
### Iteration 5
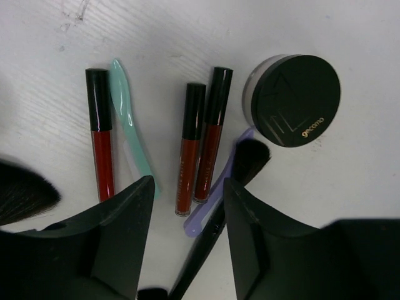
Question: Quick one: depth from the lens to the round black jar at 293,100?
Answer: about 15.9 cm

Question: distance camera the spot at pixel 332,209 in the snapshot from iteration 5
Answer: about 24.1 cm


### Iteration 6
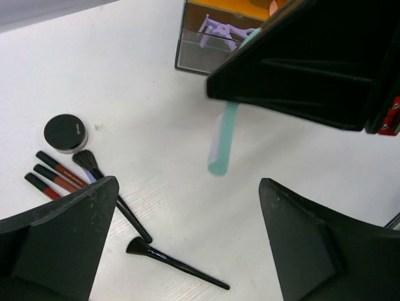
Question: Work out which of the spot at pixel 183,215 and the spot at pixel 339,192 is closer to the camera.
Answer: the spot at pixel 183,215


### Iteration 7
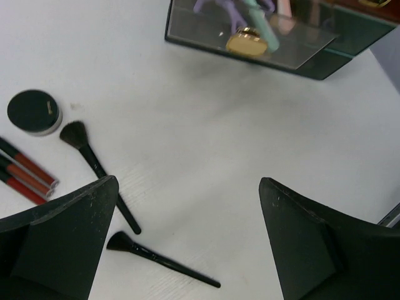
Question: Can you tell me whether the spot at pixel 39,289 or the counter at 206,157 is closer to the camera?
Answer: the spot at pixel 39,289

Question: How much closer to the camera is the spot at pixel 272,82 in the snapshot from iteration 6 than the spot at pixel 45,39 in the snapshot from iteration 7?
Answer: 26.7 cm

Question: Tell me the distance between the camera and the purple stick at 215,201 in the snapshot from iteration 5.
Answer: about 20.2 cm


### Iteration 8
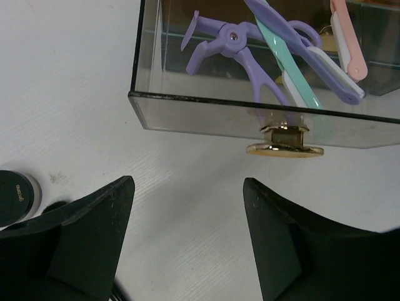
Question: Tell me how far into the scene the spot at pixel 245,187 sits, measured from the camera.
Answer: about 14.6 cm

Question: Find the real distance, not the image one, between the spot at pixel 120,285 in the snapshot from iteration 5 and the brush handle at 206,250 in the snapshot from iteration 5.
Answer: about 13.1 cm

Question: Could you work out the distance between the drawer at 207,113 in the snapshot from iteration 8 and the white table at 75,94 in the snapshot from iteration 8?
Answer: about 26.7 cm

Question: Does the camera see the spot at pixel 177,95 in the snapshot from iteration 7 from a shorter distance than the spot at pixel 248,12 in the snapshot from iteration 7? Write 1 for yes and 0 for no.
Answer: 0

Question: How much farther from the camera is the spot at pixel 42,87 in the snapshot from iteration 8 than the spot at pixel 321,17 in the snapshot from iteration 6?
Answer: 21.1 cm

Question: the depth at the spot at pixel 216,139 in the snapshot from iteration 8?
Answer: about 32.8 cm

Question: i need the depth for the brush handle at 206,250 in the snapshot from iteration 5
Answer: about 21.3 cm

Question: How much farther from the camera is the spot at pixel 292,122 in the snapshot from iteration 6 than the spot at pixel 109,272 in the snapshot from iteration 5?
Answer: 43.3 cm

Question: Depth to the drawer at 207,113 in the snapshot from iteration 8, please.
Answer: about 10.8 cm

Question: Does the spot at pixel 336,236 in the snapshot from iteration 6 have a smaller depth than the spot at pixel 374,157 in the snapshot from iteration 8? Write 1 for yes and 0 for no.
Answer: 1

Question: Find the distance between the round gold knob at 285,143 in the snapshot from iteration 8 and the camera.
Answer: about 12.6 cm

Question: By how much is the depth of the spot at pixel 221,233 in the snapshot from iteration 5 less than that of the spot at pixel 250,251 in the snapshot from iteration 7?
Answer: 16.0 cm

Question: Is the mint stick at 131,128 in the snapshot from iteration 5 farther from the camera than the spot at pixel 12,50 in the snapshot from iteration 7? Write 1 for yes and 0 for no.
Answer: 0

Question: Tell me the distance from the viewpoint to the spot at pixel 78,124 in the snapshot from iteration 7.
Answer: about 35.6 cm

